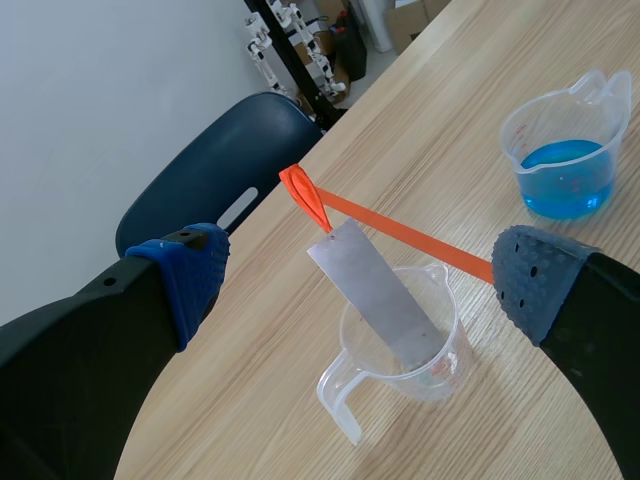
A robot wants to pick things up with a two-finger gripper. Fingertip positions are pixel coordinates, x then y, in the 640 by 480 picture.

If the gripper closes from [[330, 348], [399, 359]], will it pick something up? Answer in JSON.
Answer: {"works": true}

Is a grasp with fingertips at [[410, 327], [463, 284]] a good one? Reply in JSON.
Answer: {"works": true}

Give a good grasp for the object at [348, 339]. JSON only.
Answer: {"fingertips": [[294, 234], [316, 171]]}

